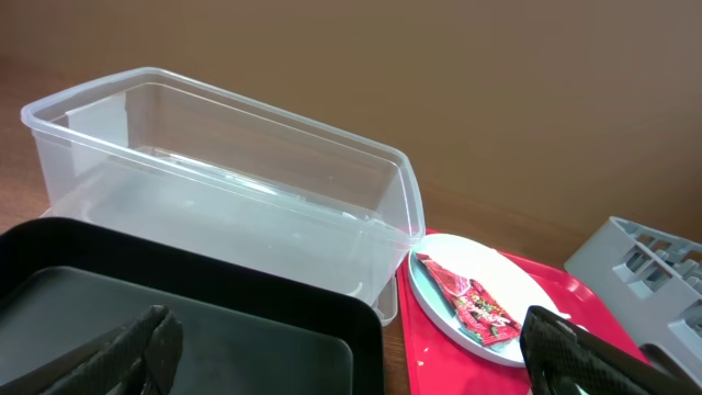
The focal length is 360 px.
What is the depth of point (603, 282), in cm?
48.1
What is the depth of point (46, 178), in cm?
27.1
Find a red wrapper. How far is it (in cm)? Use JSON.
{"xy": [494, 328], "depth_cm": 33.0}
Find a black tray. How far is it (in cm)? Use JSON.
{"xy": [283, 338], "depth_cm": 28.1}
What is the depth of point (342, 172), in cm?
44.2
